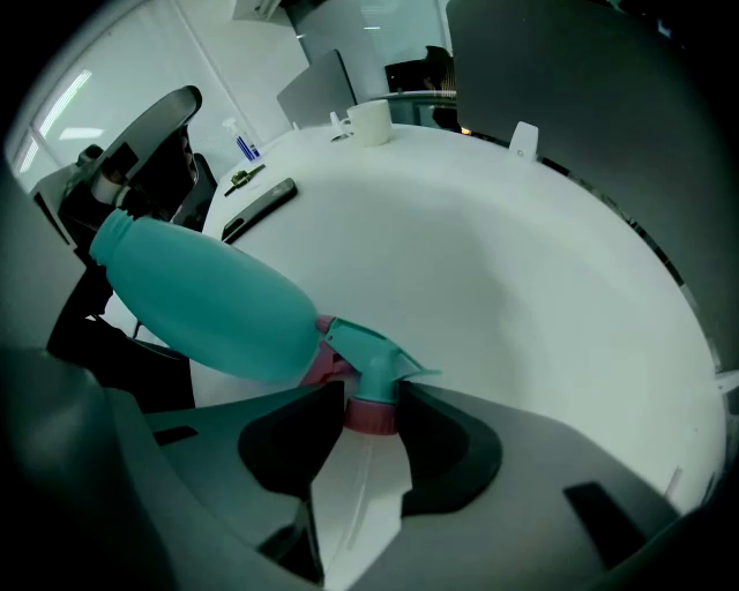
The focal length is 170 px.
Given the spot at pixel 275,384 and the teal spray bottle at 208,303, the farther one from the lens is the spot at pixel 275,384.
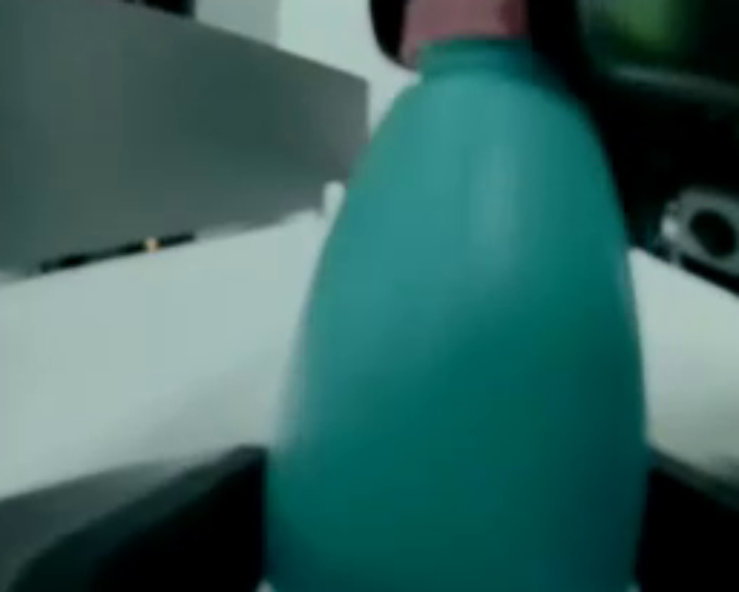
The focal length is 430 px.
Given the spot at pixel 133,81 and the spot at pixel 257,4, the farther one from the lens is the spot at pixel 257,4.
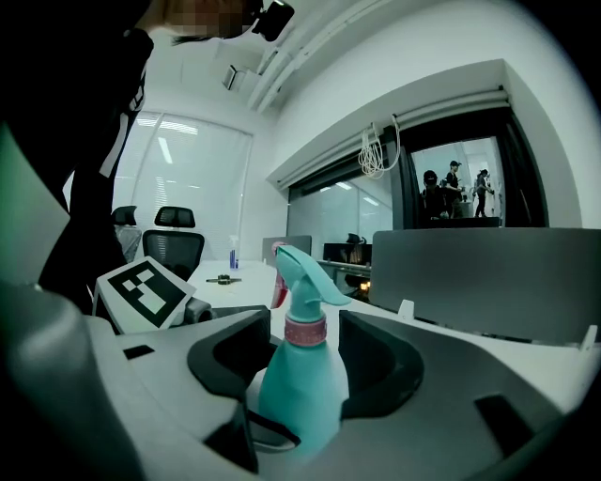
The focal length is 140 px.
Given the spot at pixel 293,190 and the spot at pixel 341,192, the farther one from the lens is the spot at pixel 293,190.
